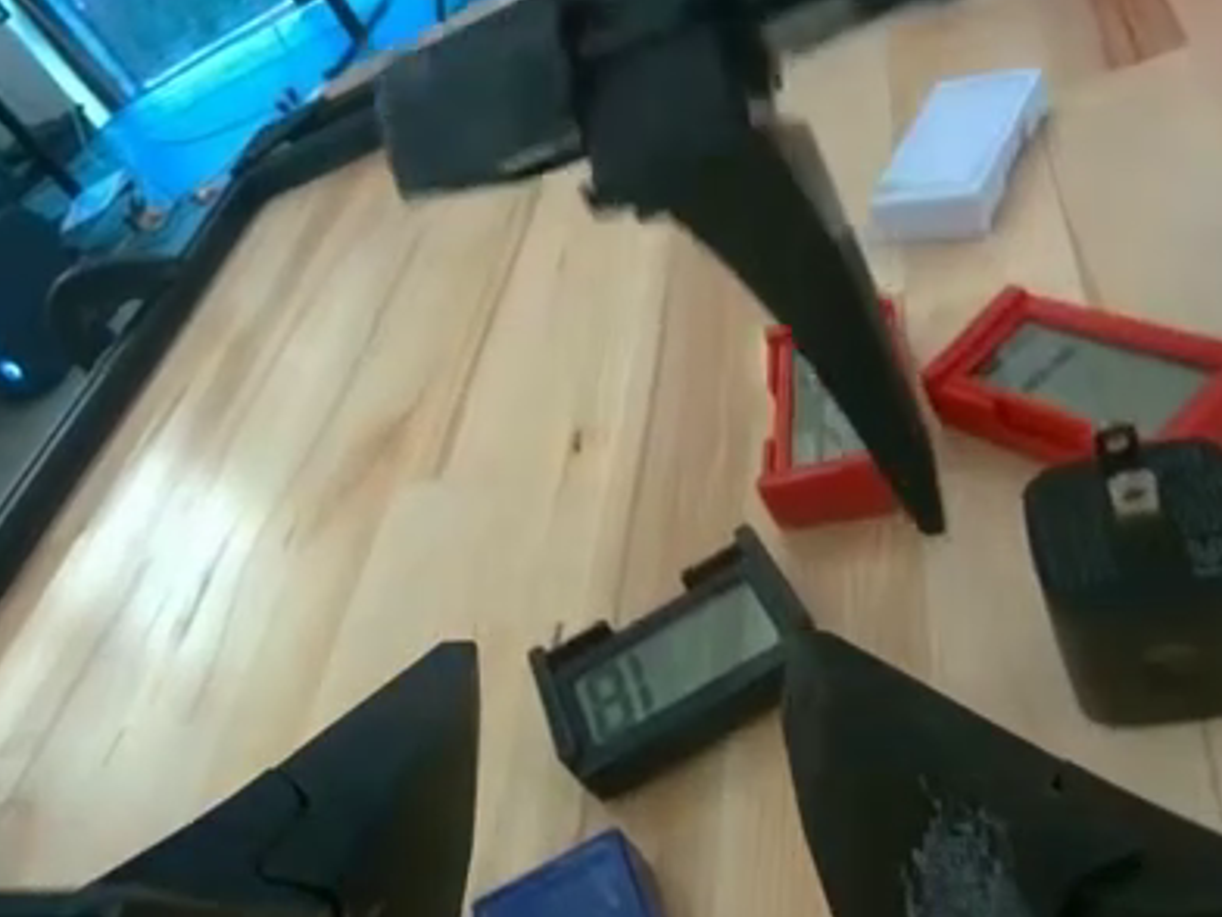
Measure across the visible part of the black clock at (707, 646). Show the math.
True size: about 6.1 cm
Edge pixels: (552, 738), (794, 595)
Apparent size = sqrt((794 - 552)^2 + (738 - 595)^2) = 281 px
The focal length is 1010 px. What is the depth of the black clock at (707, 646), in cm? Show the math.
Depth = focal length * true size / apparent size = 1010 * 6.1 / 281 = 21.9 cm
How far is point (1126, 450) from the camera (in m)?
0.164
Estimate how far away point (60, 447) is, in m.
0.510
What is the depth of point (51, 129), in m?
4.231
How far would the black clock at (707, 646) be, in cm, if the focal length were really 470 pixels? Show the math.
Depth = focal length * true size / apparent size = 470 * 6.1 / 281 = 10.2 cm
